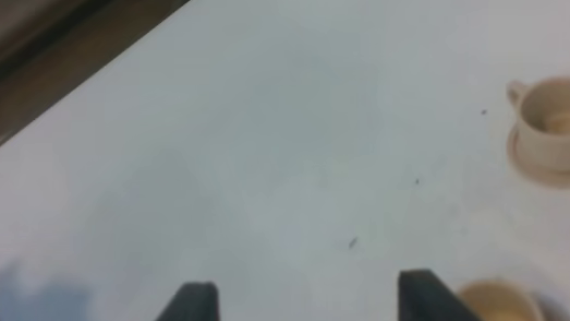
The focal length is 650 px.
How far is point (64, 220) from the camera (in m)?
0.619
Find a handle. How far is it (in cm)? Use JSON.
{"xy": [514, 87], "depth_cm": 45.7}
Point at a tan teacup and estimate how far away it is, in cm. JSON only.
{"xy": [564, 118], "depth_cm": 43.7}
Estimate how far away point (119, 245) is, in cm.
57.0
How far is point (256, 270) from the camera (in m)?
0.497
